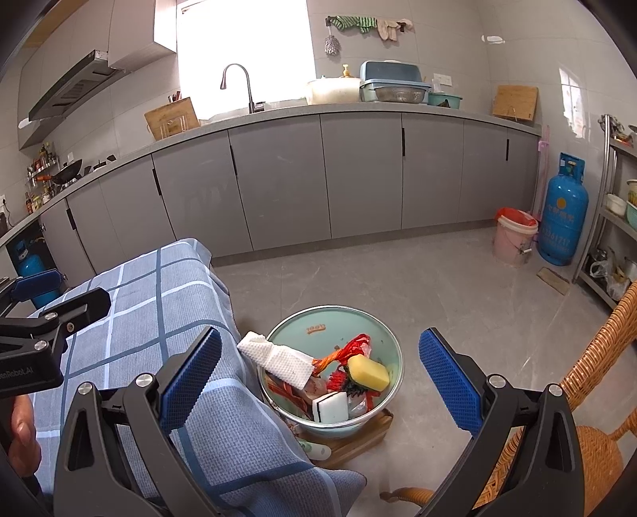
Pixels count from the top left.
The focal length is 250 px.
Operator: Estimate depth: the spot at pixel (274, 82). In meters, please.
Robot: Roughly 1.282 m from the viewpoint.
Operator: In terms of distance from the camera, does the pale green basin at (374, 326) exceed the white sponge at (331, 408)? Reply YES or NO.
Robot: YES
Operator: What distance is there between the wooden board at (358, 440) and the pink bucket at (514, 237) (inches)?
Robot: ~46.5 in
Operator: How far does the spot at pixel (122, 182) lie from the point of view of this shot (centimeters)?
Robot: Approximately 95.9 cm.
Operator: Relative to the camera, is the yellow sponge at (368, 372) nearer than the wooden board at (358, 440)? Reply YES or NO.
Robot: YES
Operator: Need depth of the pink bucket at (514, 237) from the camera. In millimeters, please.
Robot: Looks like 964 mm.
